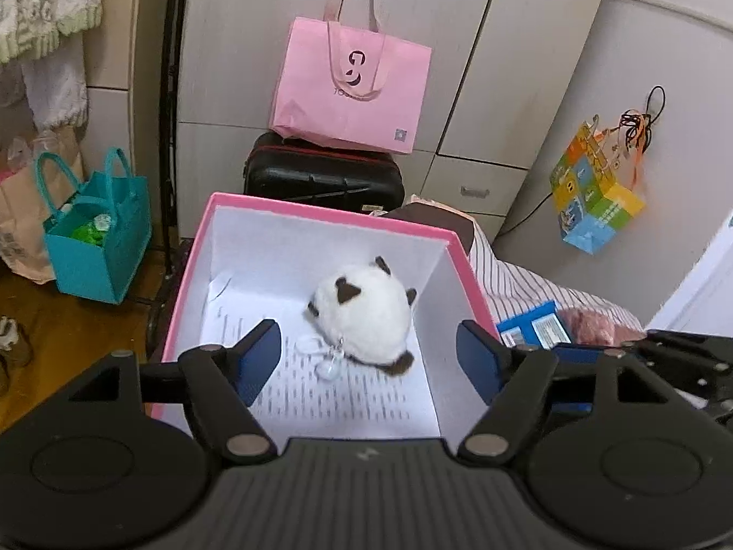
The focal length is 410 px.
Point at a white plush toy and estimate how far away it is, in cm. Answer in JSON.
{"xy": [361, 308], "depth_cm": 31.0}
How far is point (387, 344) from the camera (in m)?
0.312
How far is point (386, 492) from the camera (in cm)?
4.9
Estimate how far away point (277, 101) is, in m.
0.803
